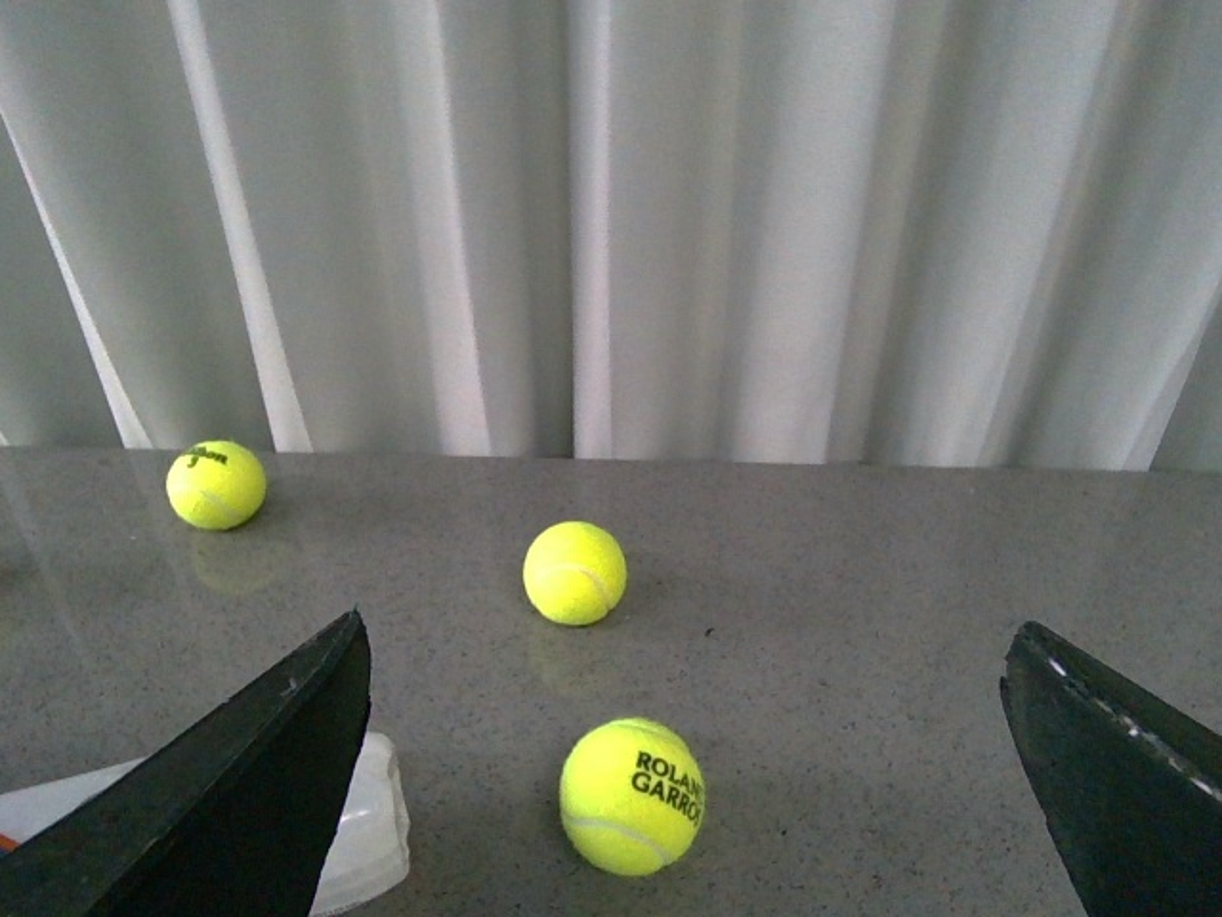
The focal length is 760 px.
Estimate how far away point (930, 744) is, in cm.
42.7
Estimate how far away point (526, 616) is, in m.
0.516
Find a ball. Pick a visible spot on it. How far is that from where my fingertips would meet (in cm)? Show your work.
Where the fingertips would meet: at (671, 638), depth ≈ 10.0 cm
Ball: at (631, 778), depth ≈ 33.5 cm
Forward = object depth − fingertip depth = 33.5 − 10.0 = 23.5 cm
Right of the fingertips ≈ 0.1 cm
Down from the fingertips ≈ 11.5 cm
Straight-line distance = √(forward² + right² + down²) = √(23.5² + 0.1² + 11.5²) = 26.2 cm
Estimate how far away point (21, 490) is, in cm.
64.7
